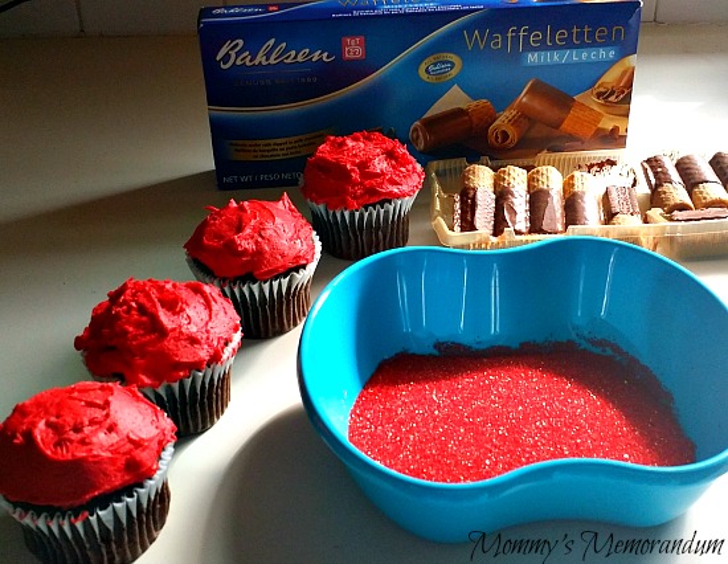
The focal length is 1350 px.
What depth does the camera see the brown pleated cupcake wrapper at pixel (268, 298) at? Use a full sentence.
The distance from the camera to the brown pleated cupcake wrapper at pixel (268, 298) is 61.6 cm.
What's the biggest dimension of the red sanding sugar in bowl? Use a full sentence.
The estimated length of the red sanding sugar in bowl is 13.5 cm.
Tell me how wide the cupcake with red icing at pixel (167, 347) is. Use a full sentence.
The cupcake with red icing at pixel (167, 347) measures 6.3 cm across.
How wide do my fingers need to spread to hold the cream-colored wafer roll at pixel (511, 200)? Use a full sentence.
The cream-colored wafer roll at pixel (511, 200) has a width of 1.6 cm.
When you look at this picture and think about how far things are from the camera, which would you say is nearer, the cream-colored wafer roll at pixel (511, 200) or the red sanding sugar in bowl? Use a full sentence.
For the cream-colored wafer roll at pixel (511, 200) versus the red sanding sugar in bowl, closer to the camera is the red sanding sugar in bowl.
